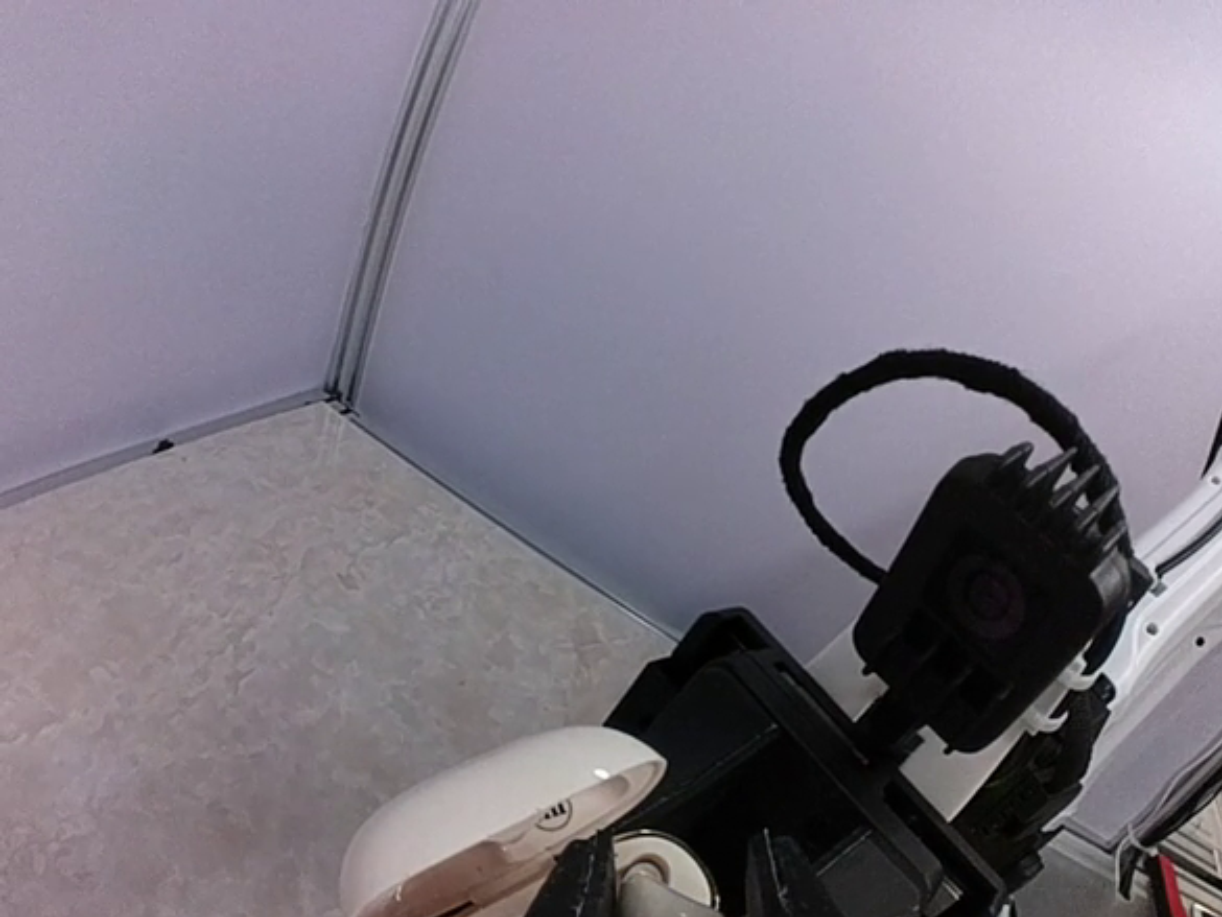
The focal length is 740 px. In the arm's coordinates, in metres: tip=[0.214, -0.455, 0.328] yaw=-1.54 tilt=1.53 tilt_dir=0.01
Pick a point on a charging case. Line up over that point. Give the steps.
Charging case: pixel (452, 861)
Where the gripper would land: (654, 899)
Gap right in the image ≈ -0.030 m
Gap up in the image ≈ -0.002 m
Image right, in the arm's axes = (cos(yaw), sin(yaw)) = (cos(-1.54), sin(-1.54)) = (0.031, -1.000)
Image up, in the arm's axes = (-sin(yaw), cos(yaw)) = (1.000, 0.031)
Move = gap right · image right + gap up · image up = -0.030 · (0.031, -1.000) + (-0.002) · (1.000, 0.031) = (-0.003, 0.030) m
Goal = tip + move = (0.214, -0.455) + (-0.003, 0.030) = (0.211, -0.425) m
Length of the move = √((-0.003)² + 0.030²) = 0.030 m
Already lined up (within 0.02 m)? 0.030 ≥ 0.02, so no
